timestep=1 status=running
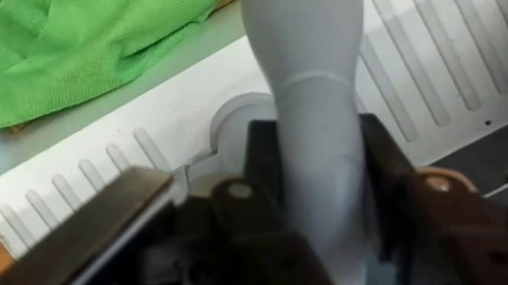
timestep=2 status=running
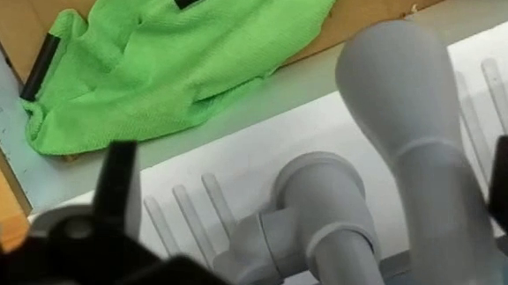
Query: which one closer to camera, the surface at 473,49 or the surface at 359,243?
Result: surface at 359,243
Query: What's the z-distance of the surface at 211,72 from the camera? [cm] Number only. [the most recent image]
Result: 38.3
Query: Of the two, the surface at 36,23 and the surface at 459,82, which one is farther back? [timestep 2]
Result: surface at 36,23
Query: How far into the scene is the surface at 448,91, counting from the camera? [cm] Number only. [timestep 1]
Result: 35.0
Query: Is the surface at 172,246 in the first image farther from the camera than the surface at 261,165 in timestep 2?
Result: no
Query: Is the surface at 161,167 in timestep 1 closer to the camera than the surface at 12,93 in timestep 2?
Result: yes
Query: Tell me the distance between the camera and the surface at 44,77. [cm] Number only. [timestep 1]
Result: 38.4
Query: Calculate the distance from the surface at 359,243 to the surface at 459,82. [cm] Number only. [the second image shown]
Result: 11.6
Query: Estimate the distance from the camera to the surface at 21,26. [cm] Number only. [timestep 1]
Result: 40.0
